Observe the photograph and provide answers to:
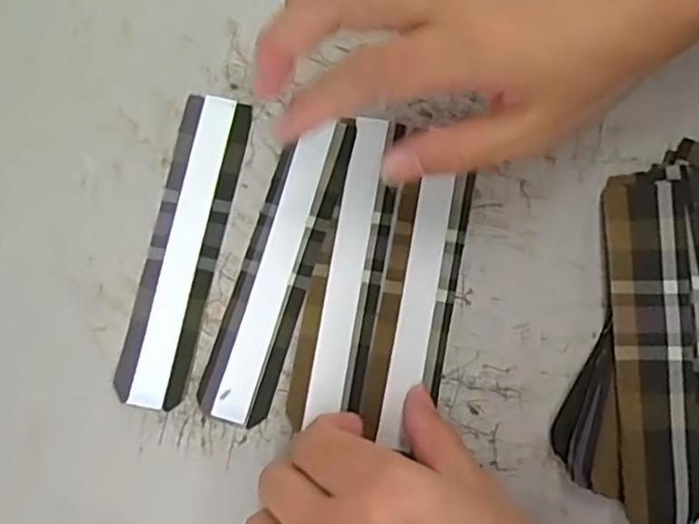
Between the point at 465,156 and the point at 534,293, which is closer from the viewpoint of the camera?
the point at 465,156

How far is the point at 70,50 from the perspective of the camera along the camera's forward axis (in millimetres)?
321

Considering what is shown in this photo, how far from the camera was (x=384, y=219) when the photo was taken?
0.302m

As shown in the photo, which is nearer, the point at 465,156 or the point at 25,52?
the point at 465,156

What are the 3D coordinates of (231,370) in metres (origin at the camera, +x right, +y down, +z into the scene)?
(-0.051, 0.047, 0.289)

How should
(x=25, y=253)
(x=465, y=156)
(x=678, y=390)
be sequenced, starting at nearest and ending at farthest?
(x=465, y=156) < (x=678, y=390) < (x=25, y=253)

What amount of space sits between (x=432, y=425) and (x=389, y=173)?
0.099m

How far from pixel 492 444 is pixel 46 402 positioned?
0.192 m

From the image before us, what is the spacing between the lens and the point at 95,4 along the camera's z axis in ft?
1.065

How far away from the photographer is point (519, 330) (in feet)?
0.952

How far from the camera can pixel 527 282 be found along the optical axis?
29.4cm

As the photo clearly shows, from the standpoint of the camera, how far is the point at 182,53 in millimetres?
317

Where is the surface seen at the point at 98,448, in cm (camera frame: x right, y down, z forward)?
(-10.7, 8.0, 28.4)

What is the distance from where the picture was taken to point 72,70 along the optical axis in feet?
1.045

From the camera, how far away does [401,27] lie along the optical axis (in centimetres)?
22.4

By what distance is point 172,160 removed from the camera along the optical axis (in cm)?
30.8

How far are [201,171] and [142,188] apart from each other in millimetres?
28

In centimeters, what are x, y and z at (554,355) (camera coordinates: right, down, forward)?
(8.8, 4.0, 28.7)

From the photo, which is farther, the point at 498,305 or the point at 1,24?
the point at 1,24

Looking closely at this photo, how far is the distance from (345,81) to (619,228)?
0.453 feet

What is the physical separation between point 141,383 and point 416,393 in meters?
0.119

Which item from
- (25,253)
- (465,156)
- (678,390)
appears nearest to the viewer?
(465,156)
